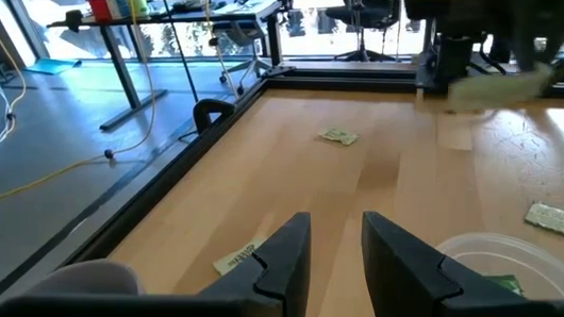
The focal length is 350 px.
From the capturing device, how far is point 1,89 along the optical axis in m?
4.030

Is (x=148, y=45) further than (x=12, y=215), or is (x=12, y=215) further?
(x=148, y=45)

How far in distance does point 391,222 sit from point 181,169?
0.433 metres

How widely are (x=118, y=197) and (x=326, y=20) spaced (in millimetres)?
2282

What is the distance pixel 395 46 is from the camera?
2.783 meters

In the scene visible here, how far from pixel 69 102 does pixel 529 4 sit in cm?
407.1

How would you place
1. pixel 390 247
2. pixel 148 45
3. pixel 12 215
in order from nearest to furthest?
pixel 390 247
pixel 12 215
pixel 148 45

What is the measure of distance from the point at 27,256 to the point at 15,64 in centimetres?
352.8

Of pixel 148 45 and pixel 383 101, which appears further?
pixel 148 45

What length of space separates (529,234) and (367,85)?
41.6 centimetres

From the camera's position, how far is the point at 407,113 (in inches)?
22.77

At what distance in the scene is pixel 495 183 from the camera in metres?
0.398

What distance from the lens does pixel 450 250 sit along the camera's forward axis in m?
0.265

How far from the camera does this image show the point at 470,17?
25.5cm

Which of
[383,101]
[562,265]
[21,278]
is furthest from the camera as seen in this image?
[21,278]

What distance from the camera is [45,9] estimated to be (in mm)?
4023

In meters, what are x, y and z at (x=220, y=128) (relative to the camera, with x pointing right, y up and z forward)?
(-0.103, 0.051, 0.590)

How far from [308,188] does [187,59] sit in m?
3.693

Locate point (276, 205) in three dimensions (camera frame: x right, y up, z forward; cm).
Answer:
(-0.7, -5.7, 41.3)

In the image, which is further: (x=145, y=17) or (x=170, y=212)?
(x=145, y=17)

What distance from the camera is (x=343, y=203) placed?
1.318 feet

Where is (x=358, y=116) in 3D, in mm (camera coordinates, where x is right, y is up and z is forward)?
(132, 72, 592)

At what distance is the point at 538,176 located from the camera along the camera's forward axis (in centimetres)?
39.8
